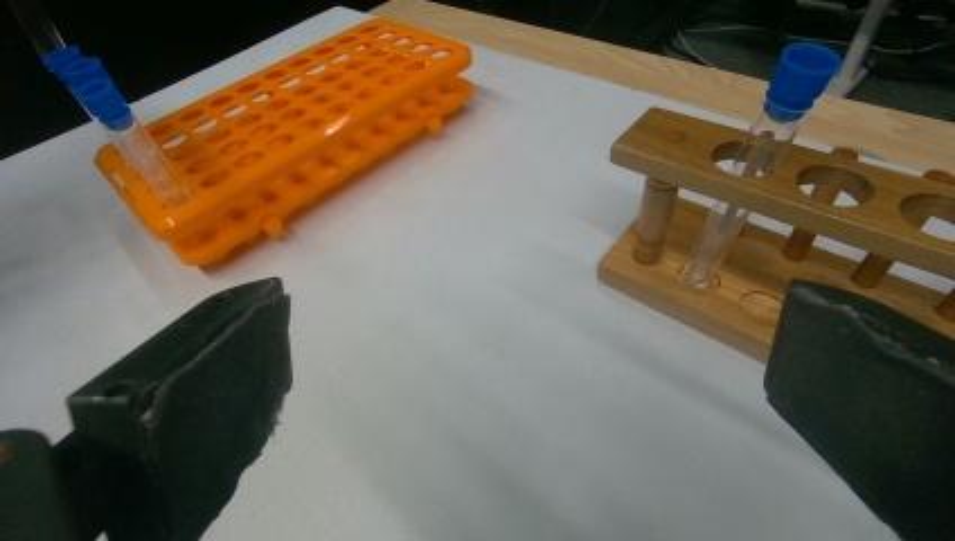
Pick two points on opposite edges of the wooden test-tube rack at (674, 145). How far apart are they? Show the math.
True span ~ 9.0 cm
Edge pixels: (757, 357), (803, 148)
Span in pixels = sqrt((803 - 757)**2 + (357 - 148)**2) = 214 px
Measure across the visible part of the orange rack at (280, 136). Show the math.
True span ~ 23.6 cm
Edge pixels: (139, 215), (470, 56)
Span in pixels = sqrt((470 - 139)**2 + (215 - 56)**2) = 367 px
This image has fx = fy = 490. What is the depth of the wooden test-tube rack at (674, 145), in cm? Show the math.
Distance from the camera = focal length * true span / span in pixels = 490 * 9.0 / 214 = 20.6 cm
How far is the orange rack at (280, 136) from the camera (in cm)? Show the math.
Distance from the camera = focal length * true span / span in pixels = 490 * 23.6 / 367 = 31.5 cm
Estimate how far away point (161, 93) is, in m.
0.486
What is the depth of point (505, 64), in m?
0.435
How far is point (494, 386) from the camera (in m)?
0.225
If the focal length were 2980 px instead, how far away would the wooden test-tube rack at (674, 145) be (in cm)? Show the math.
Distance from the camera = focal length * true span / span in pixels = 2980 * 9.0 / 214 = 125.3 cm
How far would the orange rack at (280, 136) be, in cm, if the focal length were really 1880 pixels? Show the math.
Distance from the camera = focal length * true span / span in pixels = 1880 * 23.6 / 367 = 120.9 cm
